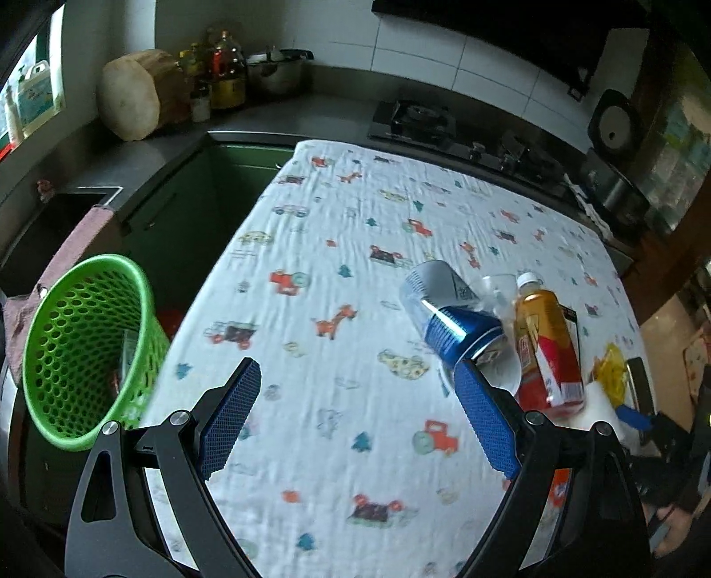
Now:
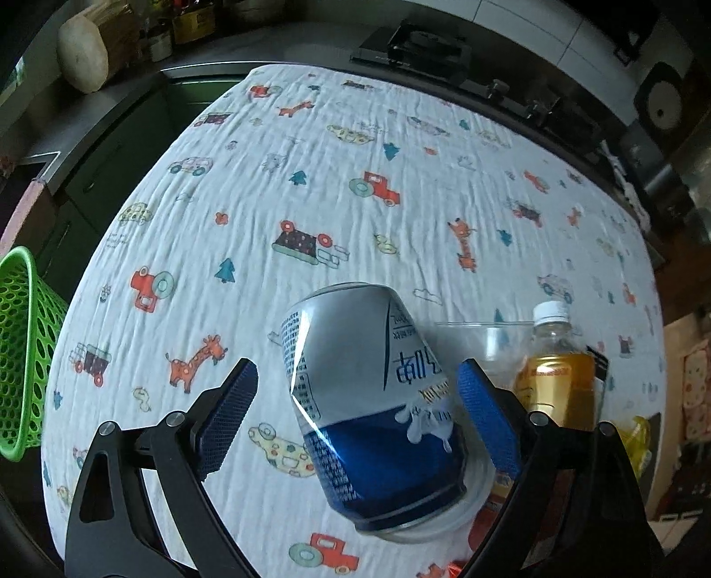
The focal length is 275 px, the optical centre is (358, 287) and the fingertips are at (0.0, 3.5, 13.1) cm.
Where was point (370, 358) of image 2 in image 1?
[449, 288]
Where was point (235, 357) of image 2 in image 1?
[363, 315]
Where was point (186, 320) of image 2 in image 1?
[324, 298]
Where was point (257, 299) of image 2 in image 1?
[369, 285]
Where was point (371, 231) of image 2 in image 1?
[421, 251]
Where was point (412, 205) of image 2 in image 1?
[438, 236]
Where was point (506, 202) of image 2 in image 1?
[492, 231]
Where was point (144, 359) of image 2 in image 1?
[293, 324]
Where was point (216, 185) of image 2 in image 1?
[319, 224]
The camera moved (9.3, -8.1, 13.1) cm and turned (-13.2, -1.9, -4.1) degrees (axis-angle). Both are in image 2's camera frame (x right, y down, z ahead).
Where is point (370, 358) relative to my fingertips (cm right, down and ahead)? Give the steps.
In image 1: (449, 288)
Lens distortion: small
Without the rotation = (449, 288) rotated by (13.2, 1.9, 4.1) degrees = (464, 230)
Shift in y = 230 − 358 = -128 px
Pixels from centre = 230 − 287 = -57 px
Depth = (focal length × move down − pixels from centre × move ahead) / shift = (275 × (-8.1) − (-57) × 13.1) / (-128) = (-2227.5 − (-746.7)) / (-128) = -1480.8 / (-128) = 11.6 cm
Right of the camera = (x − centre x) × depth / focal length = (370 − 358) × 11.6 / 275 = 0.5 cm
Down from the camera = (y − centre y) × depth / focal length = (358 − 287) × 11.6 / 275 = 3.0 cm
From the fingertips = (right, down, depth) − fingertips = (0.5, 3.0, 11.6) − (0.0, 3.5, 13.1) = (0.5, -0.5, -1.5) cm
Between the fingers? yes
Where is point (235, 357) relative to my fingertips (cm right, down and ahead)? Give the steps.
In image 1: (363, 315)
Lens distortion: too large to triangulate
Estimated depth ≈ 15.7 cm
Right of the camera ≈ -7.7 cm
Down from the camera ≈ 4.4 cm
From the fingertips = (right, down, depth) − fingertips = (-7.7, 4.4, 15.7) − (0.0, 3.5, 13.1) = (-7.7, 0.9, 2.6) cm
Between the fingers? no
